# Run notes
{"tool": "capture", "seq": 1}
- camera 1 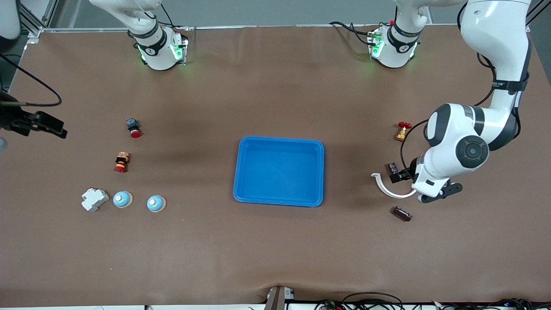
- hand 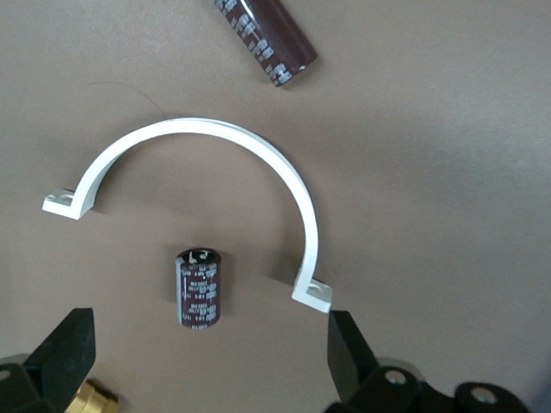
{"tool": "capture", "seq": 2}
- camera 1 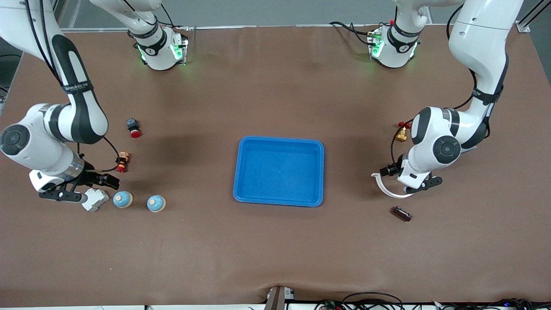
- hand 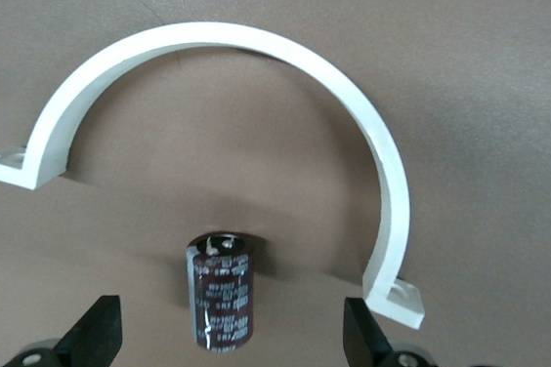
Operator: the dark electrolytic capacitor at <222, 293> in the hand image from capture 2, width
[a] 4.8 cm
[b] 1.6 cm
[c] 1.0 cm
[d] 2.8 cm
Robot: d
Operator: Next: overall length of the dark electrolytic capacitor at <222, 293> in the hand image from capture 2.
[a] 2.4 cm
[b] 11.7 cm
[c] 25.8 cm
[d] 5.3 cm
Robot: d
